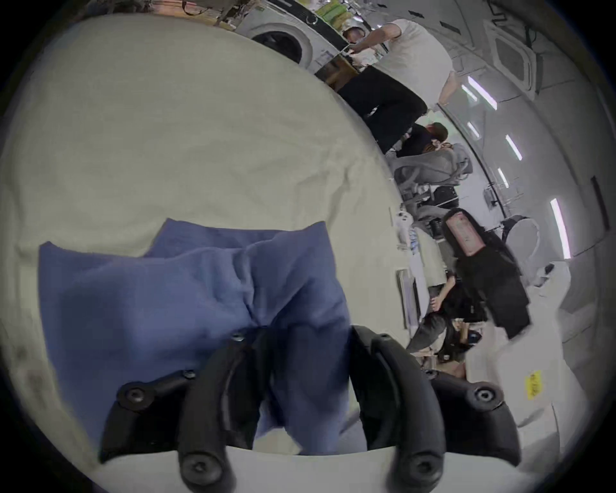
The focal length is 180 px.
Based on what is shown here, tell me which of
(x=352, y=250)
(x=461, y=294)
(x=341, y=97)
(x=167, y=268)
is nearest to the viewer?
(x=167, y=268)

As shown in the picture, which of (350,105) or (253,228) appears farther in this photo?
(350,105)

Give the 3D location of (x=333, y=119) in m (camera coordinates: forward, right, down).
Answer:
(0.472, 0.078, -0.392)

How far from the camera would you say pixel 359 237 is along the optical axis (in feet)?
1.10

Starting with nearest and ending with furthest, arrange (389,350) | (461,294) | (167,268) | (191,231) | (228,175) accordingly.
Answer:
1. (389,350)
2. (167,268)
3. (191,231)
4. (228,175)
5. (461,294)

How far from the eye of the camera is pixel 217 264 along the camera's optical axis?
0.368 ft

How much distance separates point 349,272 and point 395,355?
21.6 centimetres

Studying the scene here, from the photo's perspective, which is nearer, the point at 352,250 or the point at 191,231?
the point at 191,231

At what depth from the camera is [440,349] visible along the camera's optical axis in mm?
1030

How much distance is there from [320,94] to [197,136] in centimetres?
59.0

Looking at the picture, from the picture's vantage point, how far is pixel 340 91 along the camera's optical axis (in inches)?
31.85

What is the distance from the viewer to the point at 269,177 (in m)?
0.21

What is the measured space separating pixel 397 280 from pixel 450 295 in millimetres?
1016

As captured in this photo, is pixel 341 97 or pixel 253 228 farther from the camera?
pixel 341 97

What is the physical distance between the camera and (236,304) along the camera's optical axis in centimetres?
11.1

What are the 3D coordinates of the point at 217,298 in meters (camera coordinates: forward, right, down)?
(0.107, -0.059, 0.034)

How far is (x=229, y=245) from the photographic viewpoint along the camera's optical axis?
0.485ft

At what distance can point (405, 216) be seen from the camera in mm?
546

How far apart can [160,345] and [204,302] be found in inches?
1.60

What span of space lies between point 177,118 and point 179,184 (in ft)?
0.30

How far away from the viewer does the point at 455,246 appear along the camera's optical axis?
0.12 metres

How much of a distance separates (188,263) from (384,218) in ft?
1.57

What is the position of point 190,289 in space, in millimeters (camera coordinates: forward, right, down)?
(97, -74, 26)
